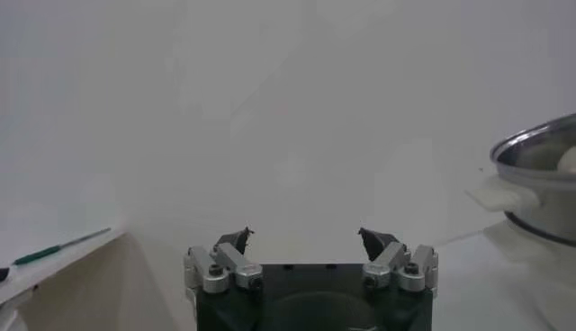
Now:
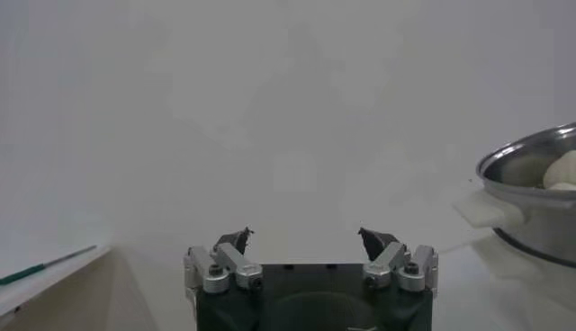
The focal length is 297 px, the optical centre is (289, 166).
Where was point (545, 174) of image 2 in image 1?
[559, 161]
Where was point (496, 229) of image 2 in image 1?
[509, 214]
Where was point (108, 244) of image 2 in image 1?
[121, 227]
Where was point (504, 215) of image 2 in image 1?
[519, 198]
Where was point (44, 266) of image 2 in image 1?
[59, 248]
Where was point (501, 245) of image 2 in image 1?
[514, 230]
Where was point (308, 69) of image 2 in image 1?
[320, 56]
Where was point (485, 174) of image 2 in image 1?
[499, 159]
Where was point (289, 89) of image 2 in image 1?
[301, 76]
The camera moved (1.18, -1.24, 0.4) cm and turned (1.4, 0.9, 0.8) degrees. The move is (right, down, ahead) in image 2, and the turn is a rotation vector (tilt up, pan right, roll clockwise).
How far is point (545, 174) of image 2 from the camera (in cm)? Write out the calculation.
In image 1: (559, 161)
Lens distortion: small
With the camera's turn undone = (559, 161) rotated by (-1.4, -0.9, -0.8) degrees = (550, 165)
Shift in y = 165 - 174 = -9 px, too small to triangulate
Depth ~ 39.5 cm
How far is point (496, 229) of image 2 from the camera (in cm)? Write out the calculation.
In image 1: (509, 214)
Lens distortion: small
With the camera's turn undone = (509, 214) rotated by (-1.4, -0.9, -0.8) degrees = (503, 218)
Shift in y = 218 - 229 = -11 px
Pixels from centre = 218 - 166 = 52 px
Depth = (focal length * move down - pixels from centre * move ahead) / shift = (297 * (-1.24) - 52 * 0.4) / (-11) = (-368.28 - 20.8) / (-11) = -389.08 / (-11) = 35.4 cm
